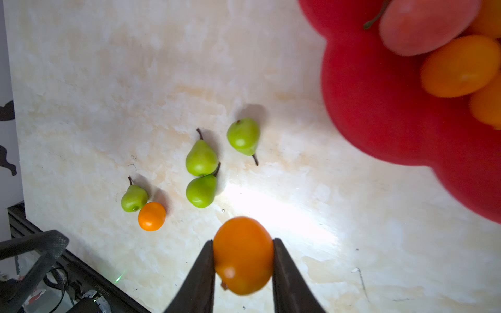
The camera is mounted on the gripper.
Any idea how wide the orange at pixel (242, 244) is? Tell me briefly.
I'd estimate 2.8 cm.
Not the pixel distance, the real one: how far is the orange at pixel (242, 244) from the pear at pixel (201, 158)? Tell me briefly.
They're about 10.9 cm apart.
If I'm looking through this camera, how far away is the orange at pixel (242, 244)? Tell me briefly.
8.0 cm.
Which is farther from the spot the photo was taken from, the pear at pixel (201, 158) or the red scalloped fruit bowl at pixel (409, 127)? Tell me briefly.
Farther: the pear
